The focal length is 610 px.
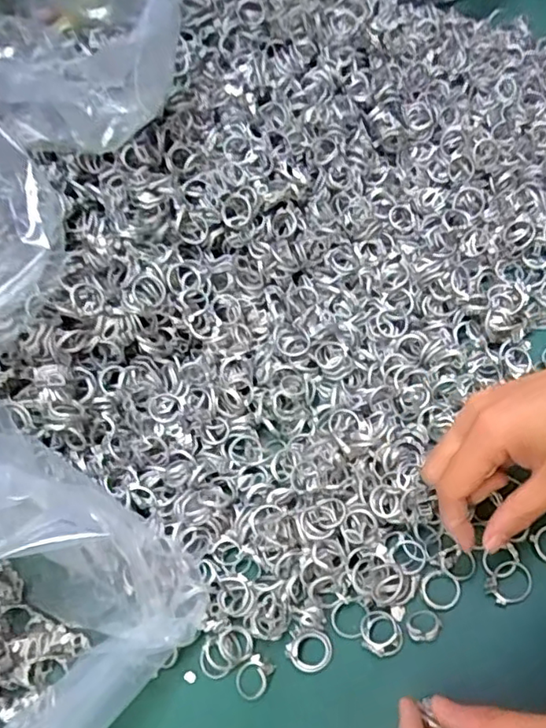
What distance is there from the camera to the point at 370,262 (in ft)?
1.48

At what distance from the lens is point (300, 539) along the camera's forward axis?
1.115ft

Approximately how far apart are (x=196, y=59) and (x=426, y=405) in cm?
32.9

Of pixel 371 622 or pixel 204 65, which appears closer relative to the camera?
pixel 371 622

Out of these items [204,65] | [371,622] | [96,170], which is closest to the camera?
[371,622]

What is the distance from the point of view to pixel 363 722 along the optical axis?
0.30 metres

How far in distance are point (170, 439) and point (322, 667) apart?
17.0cm

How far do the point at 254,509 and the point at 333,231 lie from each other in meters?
0.22

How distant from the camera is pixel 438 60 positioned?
535 mm

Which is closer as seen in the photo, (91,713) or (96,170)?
(91,713)

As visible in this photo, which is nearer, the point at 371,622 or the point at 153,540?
the point at 371,622

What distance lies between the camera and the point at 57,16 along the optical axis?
19.12 inches

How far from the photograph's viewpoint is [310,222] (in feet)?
1.52

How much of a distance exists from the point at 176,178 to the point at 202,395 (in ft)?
0.52

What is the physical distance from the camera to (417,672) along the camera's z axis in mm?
304

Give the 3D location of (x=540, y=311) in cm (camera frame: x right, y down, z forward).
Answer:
(18.6, -3.5, 40.4)

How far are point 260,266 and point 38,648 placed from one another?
0.28 metres

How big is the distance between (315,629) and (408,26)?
19.25 inches

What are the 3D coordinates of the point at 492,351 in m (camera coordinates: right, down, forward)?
(0.148, -0.007, 0.395)

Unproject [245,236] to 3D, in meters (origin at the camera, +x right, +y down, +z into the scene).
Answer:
(-0.015, -0.085, 0.454)

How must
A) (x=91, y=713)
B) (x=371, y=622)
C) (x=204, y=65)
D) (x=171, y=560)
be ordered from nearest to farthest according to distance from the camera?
(x=91, y=713) → (x=371, y=622) → (x=171, y=560) → (x=204, y=65)

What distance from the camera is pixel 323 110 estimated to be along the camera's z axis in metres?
0.49

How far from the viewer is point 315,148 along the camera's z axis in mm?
478
